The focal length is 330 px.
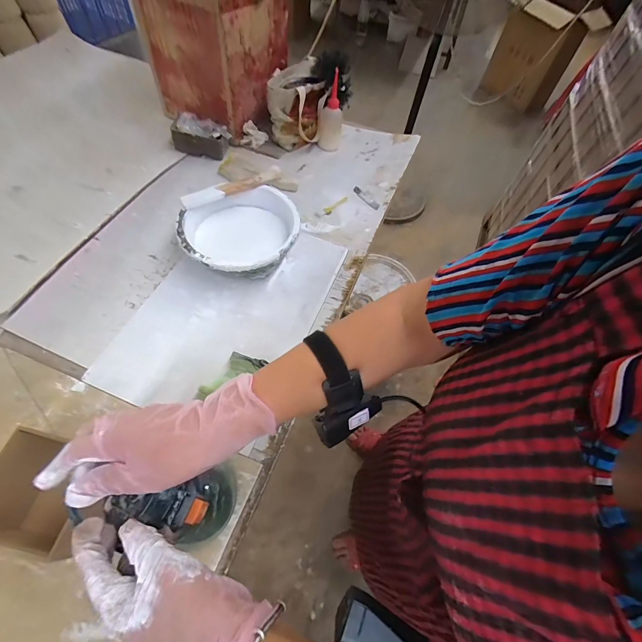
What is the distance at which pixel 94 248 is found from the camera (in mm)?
661

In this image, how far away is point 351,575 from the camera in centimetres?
98.7

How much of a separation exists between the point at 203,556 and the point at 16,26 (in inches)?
75.62

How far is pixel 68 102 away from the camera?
2.909ft

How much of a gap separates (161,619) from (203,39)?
94.7 cm

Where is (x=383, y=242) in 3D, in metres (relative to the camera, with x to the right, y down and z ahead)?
(0.313, -0.392, 1.641)

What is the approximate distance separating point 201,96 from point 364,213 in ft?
1.660

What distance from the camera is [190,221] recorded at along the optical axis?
62.8 centimetres

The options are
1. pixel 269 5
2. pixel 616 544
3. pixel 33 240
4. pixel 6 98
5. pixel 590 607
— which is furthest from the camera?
pixel 6 98

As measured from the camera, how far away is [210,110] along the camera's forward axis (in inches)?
33.29

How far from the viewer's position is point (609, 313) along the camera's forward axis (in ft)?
0.564

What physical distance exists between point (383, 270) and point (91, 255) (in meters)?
0.889

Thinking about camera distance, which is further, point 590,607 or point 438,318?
point 438,318

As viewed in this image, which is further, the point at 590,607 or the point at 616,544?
the point at 616,544

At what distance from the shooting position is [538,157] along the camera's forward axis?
3.921ft

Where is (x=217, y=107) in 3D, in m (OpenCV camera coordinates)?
(-0.259, -0.533, 0.826)

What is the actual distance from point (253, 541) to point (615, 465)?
1.086 metres

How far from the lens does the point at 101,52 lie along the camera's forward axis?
1.056 m

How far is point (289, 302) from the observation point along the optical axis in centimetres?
62.8

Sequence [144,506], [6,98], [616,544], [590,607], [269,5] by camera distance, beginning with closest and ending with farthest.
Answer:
1. [590,607]
2. [616,544]
3. [144,506]
4. [269,5]
5. [6,98]

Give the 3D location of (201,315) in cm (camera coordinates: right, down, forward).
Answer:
(-22.0, -1.0, 60.5)

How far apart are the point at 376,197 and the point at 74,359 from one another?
0.700 m

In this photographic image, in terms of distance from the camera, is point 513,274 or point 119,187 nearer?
point 513,274
